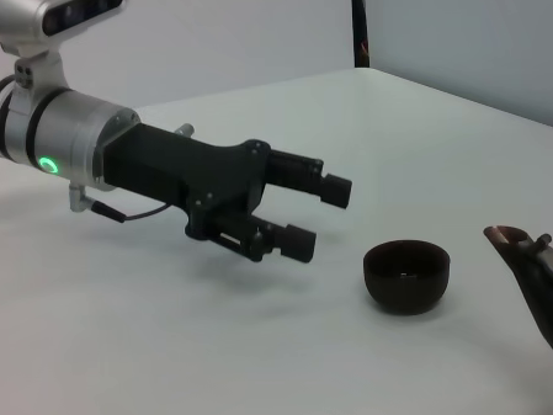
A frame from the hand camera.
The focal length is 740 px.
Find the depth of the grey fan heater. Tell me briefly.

This image doesn't seem to have a grey fan heater in it.

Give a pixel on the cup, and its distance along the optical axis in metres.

(409,275), 0.456 m

